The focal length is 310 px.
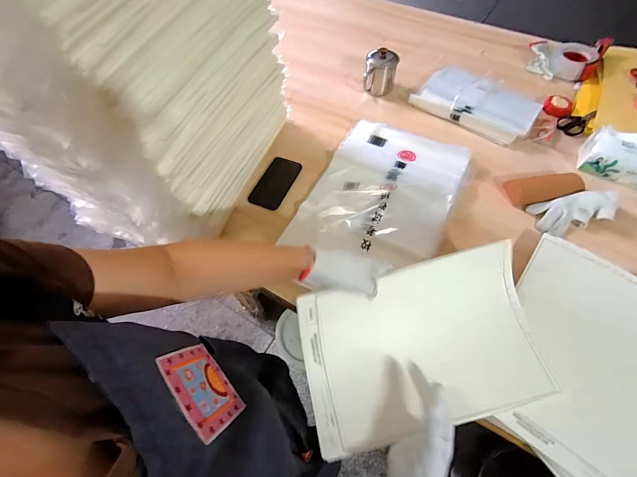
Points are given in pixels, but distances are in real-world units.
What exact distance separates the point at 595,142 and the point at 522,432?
647 mm

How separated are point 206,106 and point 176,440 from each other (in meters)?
0.444

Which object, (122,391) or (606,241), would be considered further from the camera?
(606,241)

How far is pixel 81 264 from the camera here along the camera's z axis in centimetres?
29.0

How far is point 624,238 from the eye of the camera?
0.639 metres

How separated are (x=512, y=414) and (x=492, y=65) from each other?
3.169 ft

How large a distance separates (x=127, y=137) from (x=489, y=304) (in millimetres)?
589

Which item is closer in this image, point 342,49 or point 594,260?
point 594,260

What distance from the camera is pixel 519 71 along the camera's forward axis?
3.048 ft

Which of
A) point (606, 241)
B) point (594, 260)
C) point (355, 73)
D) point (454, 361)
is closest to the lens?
point (454, 361)

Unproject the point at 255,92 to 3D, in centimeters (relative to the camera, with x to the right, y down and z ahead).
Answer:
(-12.3, -28.5, 61.0)

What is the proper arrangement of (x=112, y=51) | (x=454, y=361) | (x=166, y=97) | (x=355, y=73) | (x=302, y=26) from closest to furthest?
(x=112, y=51) → (x=166, y=97) → (x=454, y=361) → (x=355, y=73) → (x=302, y=26)

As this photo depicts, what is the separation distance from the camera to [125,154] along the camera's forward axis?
0.399 metres

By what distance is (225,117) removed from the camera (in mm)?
546

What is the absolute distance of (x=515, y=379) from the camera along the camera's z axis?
484mm

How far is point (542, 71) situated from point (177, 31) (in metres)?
1.008

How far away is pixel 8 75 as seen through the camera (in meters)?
0.266

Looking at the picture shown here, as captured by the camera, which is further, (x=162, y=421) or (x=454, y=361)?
(x=454, y=361)

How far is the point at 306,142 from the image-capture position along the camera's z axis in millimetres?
816

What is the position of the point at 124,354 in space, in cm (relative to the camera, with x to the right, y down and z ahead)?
(-14.8, 8.9, 23.7)

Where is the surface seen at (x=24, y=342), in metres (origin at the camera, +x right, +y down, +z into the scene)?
(-0.186, 0.066, 0.197)

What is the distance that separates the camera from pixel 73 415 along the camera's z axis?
0.623ft

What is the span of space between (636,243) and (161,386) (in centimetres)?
86.8
